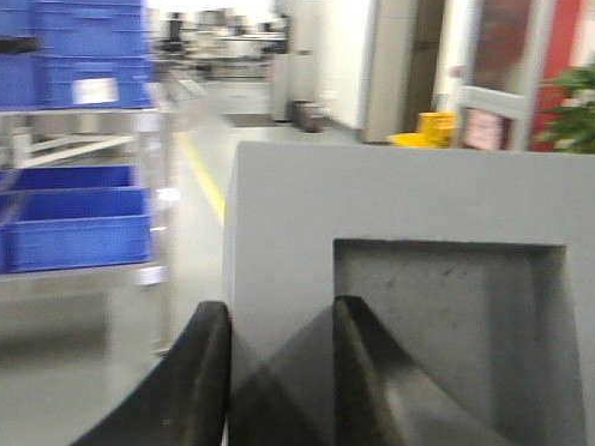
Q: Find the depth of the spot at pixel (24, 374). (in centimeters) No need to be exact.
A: Its depth is about 196 cm.
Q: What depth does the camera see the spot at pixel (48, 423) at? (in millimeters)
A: It's 1745 mm away.
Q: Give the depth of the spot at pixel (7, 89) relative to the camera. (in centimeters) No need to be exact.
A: It's roughly 172 cm from the lens.
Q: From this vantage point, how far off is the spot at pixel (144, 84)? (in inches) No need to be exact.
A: Close to 72 in.
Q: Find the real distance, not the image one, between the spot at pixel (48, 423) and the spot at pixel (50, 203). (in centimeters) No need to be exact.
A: My estimate is 73 cm.
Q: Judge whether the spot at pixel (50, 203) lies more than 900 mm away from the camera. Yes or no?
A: Yes.
